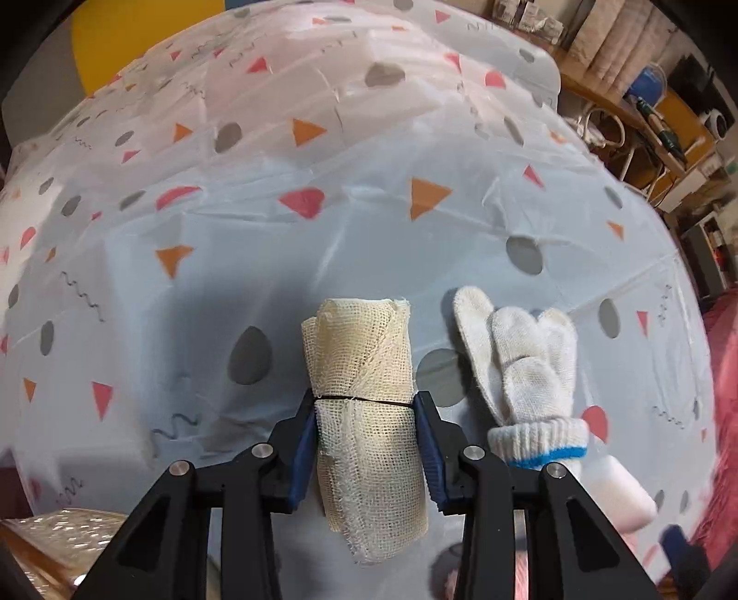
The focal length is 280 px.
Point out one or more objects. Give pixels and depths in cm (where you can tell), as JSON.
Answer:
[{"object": "blue cuff band", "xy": [550, 457]}, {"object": "rolled cream gauze cloth", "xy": [367, 406], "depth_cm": 10.3}, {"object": "patterned tablecloth", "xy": [323, 240], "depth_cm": 14.3}]

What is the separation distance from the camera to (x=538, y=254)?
169 millimetres

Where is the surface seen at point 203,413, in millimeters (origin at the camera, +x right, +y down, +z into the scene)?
(-86, 48, 126)

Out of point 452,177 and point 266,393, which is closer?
point 266,393

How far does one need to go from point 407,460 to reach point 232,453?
89mm

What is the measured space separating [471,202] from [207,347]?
181 mm

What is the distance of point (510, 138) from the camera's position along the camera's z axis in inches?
7.83

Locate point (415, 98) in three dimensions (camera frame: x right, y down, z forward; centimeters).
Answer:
(3.3, -15.4, 14.7)

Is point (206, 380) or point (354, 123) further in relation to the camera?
point (354, 123)

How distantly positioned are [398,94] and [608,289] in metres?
0.22

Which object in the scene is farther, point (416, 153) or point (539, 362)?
point (416, 153)

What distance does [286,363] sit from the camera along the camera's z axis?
136mm

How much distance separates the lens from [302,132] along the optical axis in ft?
0.54

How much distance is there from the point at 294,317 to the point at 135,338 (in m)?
0.10

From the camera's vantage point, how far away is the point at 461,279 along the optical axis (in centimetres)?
15.7

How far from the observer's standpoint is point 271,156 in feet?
0.57

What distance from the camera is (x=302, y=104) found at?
16.1 cm

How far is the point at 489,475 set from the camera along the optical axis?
0.213 feet
